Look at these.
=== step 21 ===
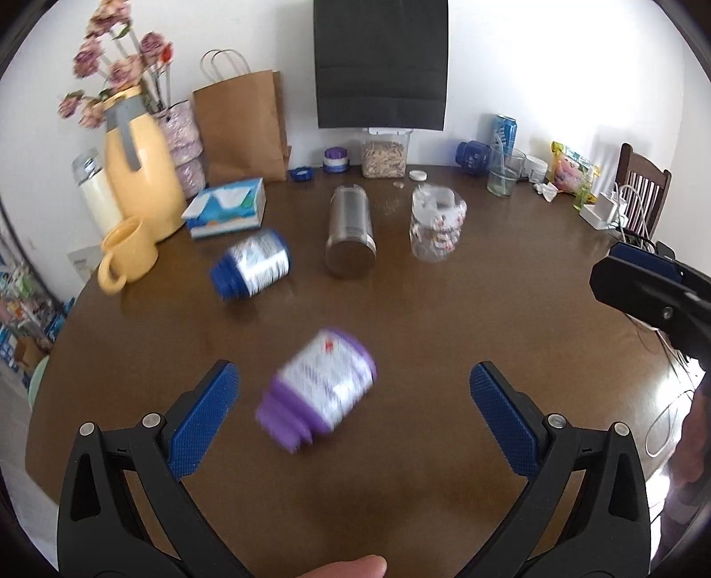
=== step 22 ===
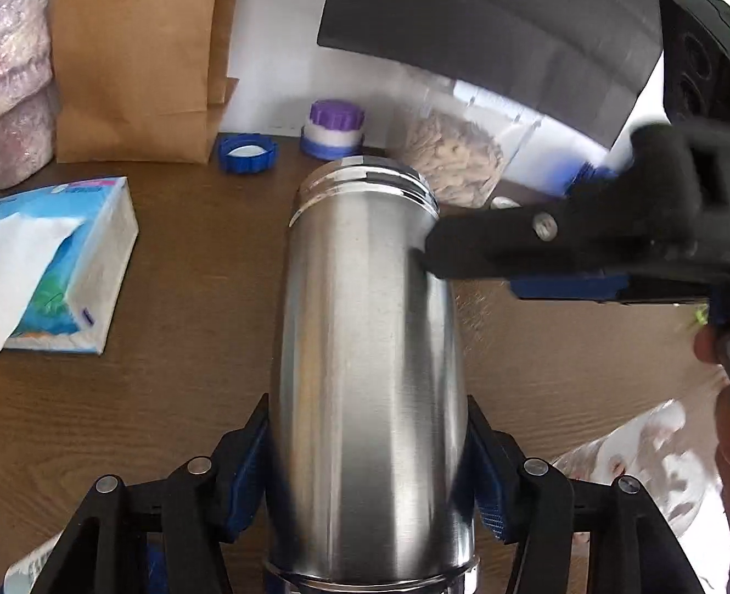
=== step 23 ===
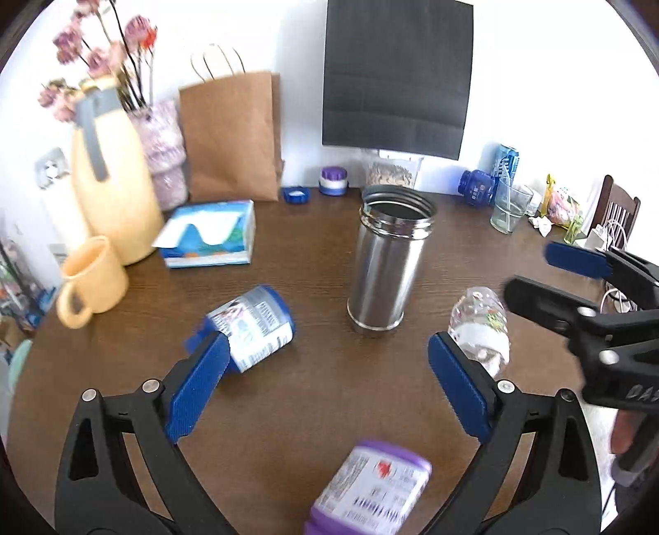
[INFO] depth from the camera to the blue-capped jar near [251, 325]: 21 cm.
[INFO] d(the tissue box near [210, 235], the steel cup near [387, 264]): 21 cm.
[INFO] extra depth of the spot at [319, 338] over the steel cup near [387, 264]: 6 cm.
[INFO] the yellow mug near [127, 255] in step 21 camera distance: 33 cm.
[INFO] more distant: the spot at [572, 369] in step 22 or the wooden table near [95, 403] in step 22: The spot at [572, 369] in step 22.
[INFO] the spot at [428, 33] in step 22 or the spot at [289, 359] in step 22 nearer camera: The spot at [289, 359] in step 22.
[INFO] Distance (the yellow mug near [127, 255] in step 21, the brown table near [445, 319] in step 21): 48 cm.
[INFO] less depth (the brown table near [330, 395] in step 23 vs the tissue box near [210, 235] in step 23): The brown table.
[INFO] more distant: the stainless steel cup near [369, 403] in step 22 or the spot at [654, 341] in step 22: The spot at [654, 341] in step 22.
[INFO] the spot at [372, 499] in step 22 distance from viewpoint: 7 cm.
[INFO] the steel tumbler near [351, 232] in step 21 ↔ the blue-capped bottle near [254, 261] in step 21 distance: 12 cm.
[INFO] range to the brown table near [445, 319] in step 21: 30 cm.
